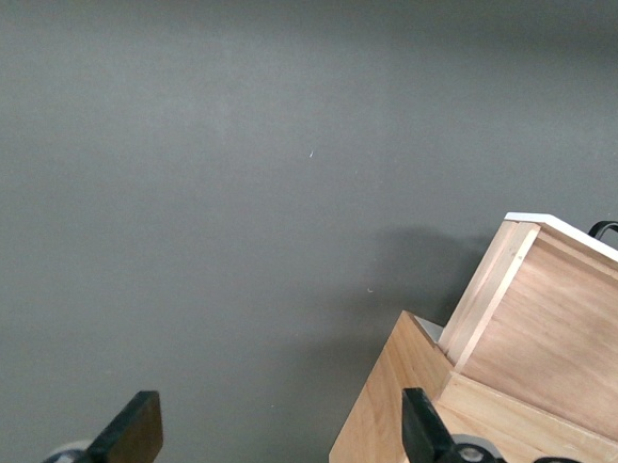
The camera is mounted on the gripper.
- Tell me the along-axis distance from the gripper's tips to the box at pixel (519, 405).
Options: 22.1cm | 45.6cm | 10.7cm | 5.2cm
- 22.1cm
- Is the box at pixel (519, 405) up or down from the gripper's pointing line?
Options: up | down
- down
